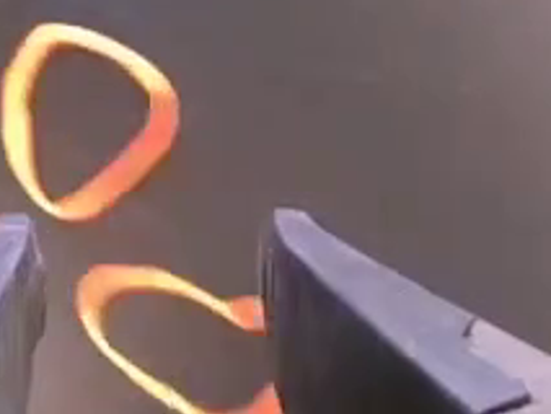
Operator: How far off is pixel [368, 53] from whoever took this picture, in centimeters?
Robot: Pixel [368, 53] sits about 29.1 centimeters away.
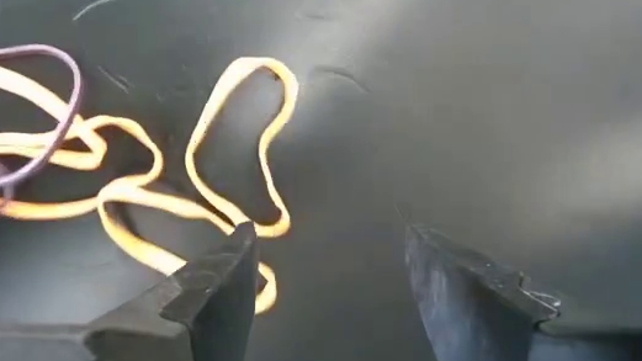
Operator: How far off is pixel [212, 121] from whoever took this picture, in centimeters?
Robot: Pixel [212, 121] sits about 14.9 centimeters away.
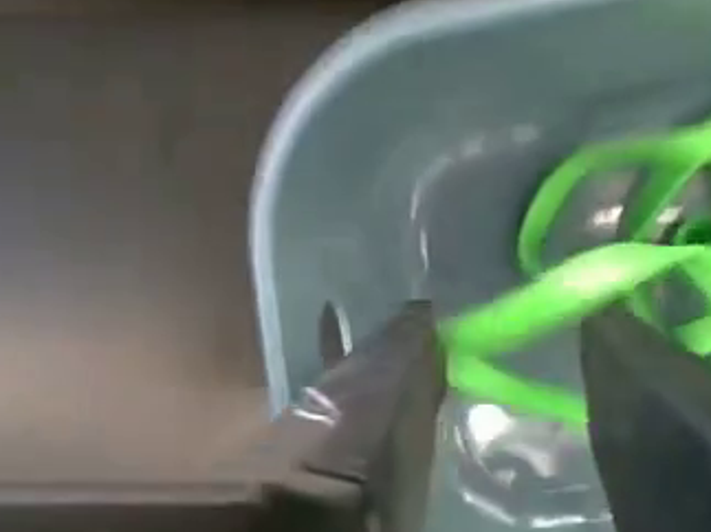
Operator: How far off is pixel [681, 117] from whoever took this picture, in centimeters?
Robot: Pixel [681, 117] sits about 13.0 centimeters away.
